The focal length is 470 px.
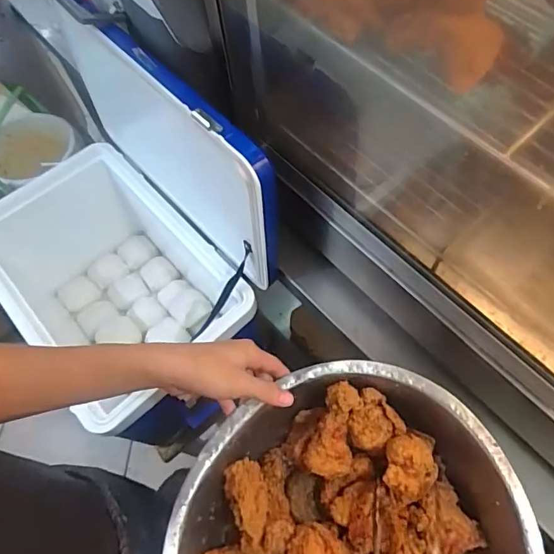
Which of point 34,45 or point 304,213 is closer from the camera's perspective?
point 304,213

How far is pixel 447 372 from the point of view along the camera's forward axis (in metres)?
0.702

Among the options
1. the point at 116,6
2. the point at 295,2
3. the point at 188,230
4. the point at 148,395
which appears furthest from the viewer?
the point at 188,230

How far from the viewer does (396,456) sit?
535 millimetres

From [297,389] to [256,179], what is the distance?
0.274m

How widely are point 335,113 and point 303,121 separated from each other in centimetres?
5.1

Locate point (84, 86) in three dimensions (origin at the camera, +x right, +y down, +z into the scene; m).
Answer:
(-0.442, -0.445, 1.088)

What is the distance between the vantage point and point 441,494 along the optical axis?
58.0 centimetres

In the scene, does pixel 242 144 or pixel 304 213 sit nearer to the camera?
pixel 242 144

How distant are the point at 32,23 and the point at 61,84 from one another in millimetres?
134

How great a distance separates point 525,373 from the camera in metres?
0.525

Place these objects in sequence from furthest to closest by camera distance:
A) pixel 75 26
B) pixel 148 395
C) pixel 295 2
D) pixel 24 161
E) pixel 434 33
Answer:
pixel 24 161 → pixel 75 26 → pixel 148 395 → pixel 295 2 → pixel 434 33

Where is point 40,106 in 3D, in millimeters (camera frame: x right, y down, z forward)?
(-538, -395, 1090)

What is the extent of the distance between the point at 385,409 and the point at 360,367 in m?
0.070

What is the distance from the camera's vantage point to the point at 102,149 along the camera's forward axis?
3.068ft

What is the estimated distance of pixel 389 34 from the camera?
0.460 m

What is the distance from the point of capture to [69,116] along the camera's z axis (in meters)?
1.158

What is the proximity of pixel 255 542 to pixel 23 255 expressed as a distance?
2.308 feet

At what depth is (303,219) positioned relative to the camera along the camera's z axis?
30.62 inches

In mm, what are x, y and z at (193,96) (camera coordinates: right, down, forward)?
(-100, -220, 560)

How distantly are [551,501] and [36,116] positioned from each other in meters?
1.230

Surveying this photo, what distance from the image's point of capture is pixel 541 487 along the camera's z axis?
0.628 m

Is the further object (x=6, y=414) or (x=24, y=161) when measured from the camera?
(x=24, y=161)
